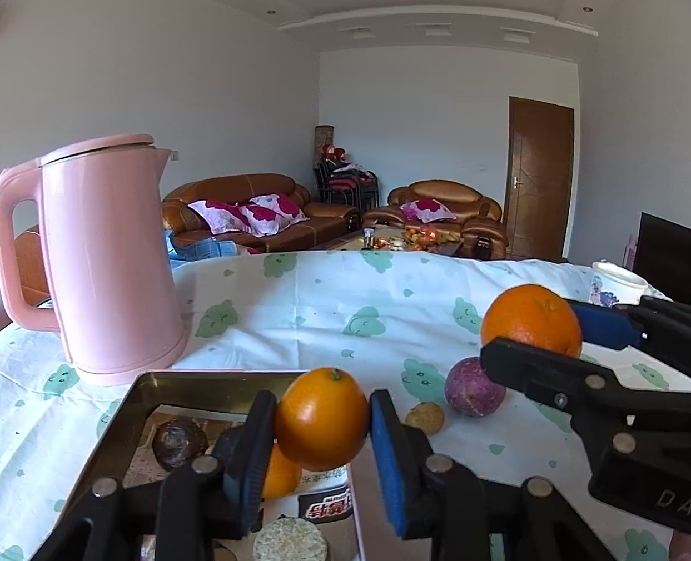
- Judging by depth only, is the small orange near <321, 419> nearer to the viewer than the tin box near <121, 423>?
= yes
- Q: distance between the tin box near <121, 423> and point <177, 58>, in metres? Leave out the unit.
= 3.192
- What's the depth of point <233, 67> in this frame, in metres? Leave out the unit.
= 2.863
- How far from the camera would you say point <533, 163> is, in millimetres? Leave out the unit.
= 3627
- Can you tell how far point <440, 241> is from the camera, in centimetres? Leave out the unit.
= 230.9
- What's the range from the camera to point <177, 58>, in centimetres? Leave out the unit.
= 223.3
